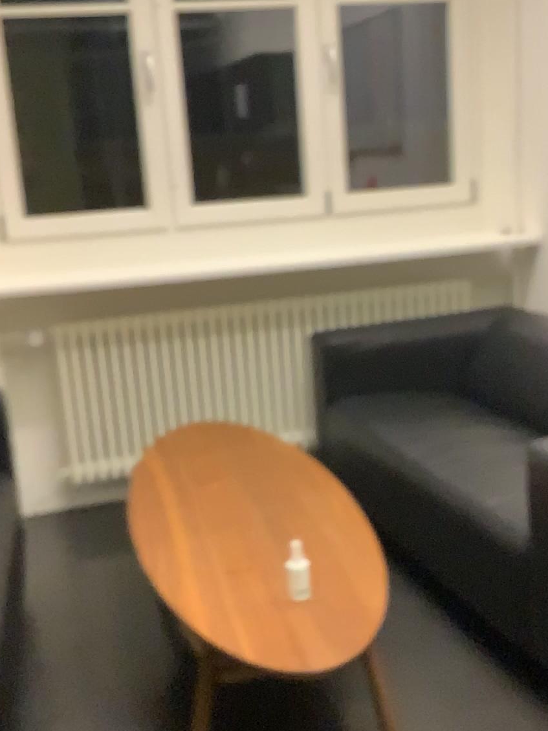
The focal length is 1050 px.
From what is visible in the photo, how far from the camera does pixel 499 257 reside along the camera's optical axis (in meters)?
4.17

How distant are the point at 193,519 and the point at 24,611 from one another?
721 millimetres

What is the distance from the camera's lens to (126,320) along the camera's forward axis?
3.90 m

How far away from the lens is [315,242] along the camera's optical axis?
13.5ft

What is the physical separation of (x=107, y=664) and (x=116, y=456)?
1.27 m

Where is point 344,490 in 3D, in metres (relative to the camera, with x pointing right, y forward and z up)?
(0.24, 3.51, -0.42)

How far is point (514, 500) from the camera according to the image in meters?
2.58

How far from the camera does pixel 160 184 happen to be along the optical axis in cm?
400

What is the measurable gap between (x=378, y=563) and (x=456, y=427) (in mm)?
1043

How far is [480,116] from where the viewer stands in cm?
420

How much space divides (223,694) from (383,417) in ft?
4.13

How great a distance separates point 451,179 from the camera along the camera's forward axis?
4291 mm

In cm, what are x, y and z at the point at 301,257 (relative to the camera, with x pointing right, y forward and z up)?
(10, 401, 41)

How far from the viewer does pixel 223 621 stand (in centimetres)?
216

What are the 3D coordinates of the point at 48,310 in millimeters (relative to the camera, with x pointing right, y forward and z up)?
(-827, 3888, 201)

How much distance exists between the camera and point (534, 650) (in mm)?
2440
